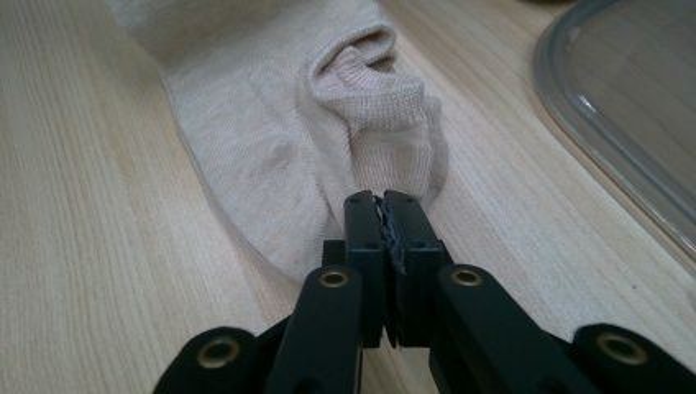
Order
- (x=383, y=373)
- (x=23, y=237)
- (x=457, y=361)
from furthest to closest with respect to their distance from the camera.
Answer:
(x=23, y=237), (x=383, y=373), (x=457, y=361)

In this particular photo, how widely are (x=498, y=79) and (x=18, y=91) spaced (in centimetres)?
19.6

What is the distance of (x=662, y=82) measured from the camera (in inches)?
5.00

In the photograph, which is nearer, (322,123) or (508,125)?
(322,123)

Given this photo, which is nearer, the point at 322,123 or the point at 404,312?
the point at 404,312

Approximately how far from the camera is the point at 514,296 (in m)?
0.106

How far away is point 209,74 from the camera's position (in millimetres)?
136

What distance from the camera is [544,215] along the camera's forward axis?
0.114 m

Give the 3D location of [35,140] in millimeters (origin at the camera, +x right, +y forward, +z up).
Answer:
(-123, 139, 22)

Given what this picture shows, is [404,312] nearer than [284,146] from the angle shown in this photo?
Yes

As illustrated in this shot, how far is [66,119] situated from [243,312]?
11.0 centimetres

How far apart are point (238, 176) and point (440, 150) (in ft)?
0.210

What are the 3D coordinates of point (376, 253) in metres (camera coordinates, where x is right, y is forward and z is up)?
(0.006, 0.070, -0.011)

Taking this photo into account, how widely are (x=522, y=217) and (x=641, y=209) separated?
0.037 metres

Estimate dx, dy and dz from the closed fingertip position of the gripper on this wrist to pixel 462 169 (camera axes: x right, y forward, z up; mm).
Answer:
(30, 9, 16)

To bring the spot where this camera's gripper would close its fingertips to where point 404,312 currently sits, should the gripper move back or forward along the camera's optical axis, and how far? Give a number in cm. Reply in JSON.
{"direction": "back", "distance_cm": 4.3}

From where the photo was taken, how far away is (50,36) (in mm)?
160

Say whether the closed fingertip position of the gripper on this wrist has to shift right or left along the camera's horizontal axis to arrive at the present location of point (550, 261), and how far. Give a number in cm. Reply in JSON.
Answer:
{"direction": "right", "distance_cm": 5.3}

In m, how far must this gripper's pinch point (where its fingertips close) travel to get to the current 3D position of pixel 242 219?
0.043

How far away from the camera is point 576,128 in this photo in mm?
122

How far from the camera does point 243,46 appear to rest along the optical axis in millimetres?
136

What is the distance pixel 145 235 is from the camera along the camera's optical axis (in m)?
0.121

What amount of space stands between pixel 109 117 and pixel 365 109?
110mm

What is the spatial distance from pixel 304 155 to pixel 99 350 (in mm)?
87

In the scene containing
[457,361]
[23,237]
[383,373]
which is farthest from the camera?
[23,237]

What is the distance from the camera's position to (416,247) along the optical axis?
7.0 centimetres

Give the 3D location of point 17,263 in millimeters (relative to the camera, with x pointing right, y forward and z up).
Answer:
(-112, 121, -23)
